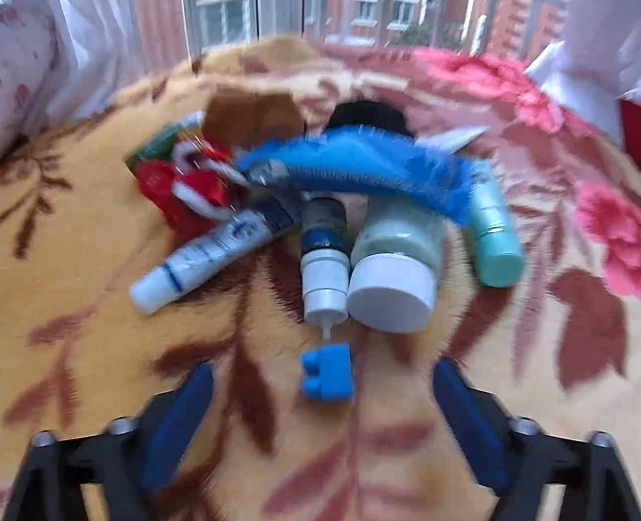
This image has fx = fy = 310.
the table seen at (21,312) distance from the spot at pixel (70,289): Can't see any table
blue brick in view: Yes
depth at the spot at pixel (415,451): 0.105 metres
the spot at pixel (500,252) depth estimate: 0.143 metres
